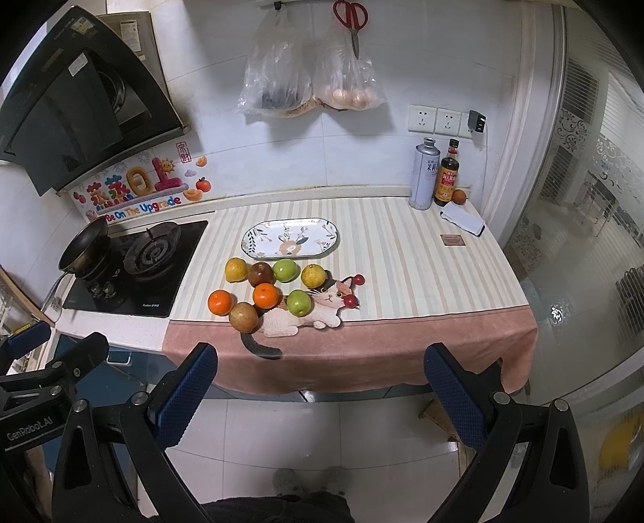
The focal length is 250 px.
- point (490, 182) distance to camera: 685 mm
- greater camera distance (point (310, 416), point (512, 369)): point (310, 416)
- larger camera distance point (348, 150) or point (265, 332): point (348, 150)
- point (348, 150)–point (310, 416) distance: 1152 mm
- farthest of point (239, 389) and point (214, 446): point (214, 446)
